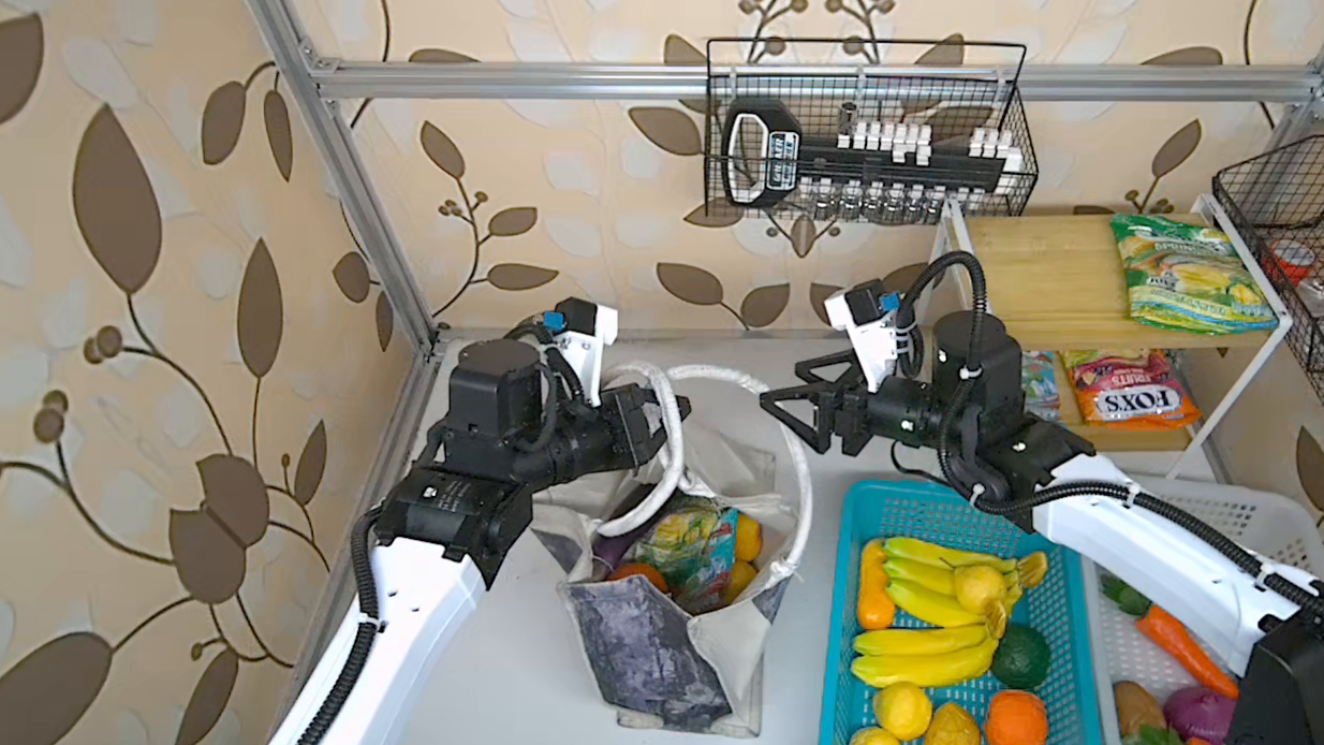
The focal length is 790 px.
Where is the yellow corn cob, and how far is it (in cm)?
(953, 740), 80.2 cm
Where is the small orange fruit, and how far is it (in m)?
(877, 608), 0.898 m
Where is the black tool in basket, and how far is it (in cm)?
(766, 158), 85.3 cm
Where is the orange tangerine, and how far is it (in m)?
(1018, 724), 0.798 m
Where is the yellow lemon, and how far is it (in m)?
(906, 710), 0.819 m
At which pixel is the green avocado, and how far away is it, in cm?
(1023, 656), 84.2 cm
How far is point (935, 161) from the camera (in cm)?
83.3
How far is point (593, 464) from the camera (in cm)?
63.4
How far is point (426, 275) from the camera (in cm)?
118.9
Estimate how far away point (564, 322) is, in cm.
64.8
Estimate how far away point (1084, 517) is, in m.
0.563
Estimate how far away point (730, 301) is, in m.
1.218
